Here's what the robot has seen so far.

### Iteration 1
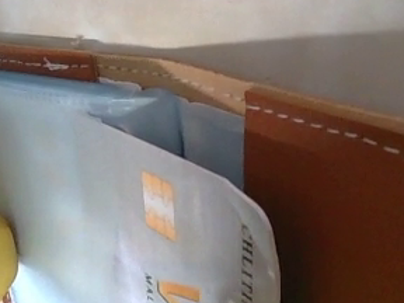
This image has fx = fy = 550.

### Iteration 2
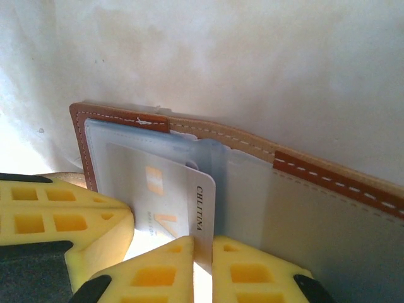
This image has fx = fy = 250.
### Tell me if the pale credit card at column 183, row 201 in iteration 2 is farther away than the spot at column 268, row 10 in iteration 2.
Yep


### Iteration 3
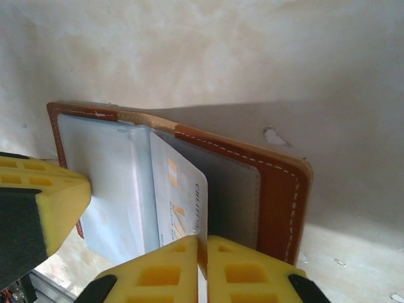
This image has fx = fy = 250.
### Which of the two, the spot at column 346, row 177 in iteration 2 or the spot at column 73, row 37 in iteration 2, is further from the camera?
The spot at column 73, row 37 in iteration 2

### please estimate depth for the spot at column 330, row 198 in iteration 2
About 2.6 inches


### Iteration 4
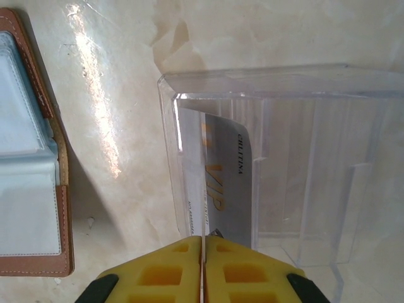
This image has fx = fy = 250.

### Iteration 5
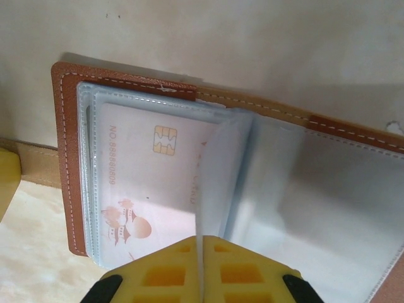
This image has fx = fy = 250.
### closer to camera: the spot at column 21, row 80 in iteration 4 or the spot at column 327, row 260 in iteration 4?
The spot at column 21, row 80 in iteration 4

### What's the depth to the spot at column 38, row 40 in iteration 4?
About 5.2 inches


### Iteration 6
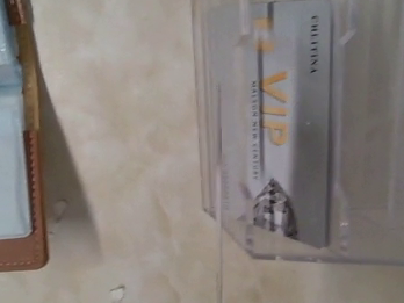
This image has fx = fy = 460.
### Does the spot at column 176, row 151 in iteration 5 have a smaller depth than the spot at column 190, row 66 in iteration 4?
Yep

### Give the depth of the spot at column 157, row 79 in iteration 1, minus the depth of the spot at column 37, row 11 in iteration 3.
-1.1 inches

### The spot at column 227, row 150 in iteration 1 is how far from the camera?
About 3.6 inches

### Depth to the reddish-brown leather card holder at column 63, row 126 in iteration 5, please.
About 4.2 inches

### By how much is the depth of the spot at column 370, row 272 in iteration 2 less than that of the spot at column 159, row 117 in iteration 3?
2.1 inches

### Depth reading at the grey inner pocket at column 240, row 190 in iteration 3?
About 3.7 inches

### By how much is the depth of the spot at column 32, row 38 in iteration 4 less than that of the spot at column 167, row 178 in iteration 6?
2.9 inches

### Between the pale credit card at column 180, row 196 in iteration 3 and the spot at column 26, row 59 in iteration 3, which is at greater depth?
The spot at column 26, row 59 in iteration 3

